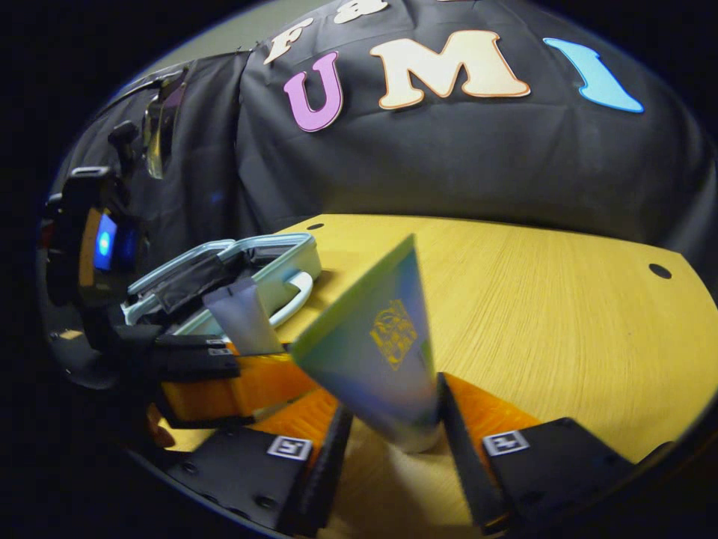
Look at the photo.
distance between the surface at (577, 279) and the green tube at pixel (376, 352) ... 13.0 inches
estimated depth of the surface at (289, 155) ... 29.8 inches
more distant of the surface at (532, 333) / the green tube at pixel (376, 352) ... the surface at (532, 333)
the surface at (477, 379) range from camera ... 6.2 inches
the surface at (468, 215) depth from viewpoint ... 20.9 inches
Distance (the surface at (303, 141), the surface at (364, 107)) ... 10.5 inches
